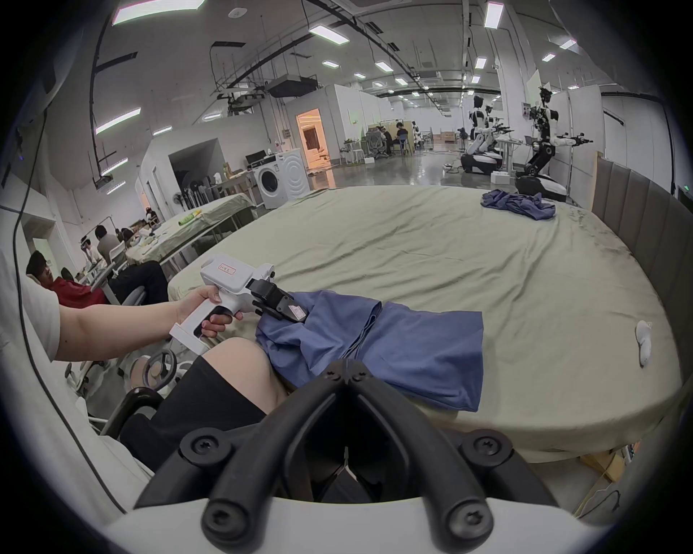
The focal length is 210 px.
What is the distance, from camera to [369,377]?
0.090m

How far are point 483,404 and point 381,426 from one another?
0.249 m

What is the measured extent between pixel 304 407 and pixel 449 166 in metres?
4.837

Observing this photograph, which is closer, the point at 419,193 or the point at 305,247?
the point at 305,247

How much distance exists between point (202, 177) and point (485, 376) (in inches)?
331.02

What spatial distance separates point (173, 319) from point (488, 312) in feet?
1.950

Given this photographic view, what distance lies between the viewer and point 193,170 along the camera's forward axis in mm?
5281

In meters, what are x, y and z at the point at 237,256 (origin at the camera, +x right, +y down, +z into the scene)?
(-0.424, -0.081, 0.726)

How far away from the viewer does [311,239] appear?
27.55 inches

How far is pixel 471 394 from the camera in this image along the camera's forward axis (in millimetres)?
177

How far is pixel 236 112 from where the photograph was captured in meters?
5.196

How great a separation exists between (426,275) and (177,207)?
715.6 cm

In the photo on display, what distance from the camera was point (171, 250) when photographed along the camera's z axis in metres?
1.177

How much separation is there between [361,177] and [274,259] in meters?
4.071

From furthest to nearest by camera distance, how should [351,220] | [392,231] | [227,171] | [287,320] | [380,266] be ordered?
[227,171]
[351,220]
[392,231]
[380,266]
[287,320]

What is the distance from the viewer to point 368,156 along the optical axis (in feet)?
20.176

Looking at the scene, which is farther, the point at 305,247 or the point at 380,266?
the point at 305,247

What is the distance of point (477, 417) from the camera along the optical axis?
19.1 cm

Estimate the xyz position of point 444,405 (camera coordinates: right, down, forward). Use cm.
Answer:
(11.5, 15.1, 19.3)

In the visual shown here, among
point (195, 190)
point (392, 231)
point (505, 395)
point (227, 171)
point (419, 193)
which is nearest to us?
point (505, 395)

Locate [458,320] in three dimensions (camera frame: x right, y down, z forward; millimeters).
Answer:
(158, 60, 257)

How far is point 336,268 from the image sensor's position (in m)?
0.517

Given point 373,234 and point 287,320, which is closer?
point 287,320
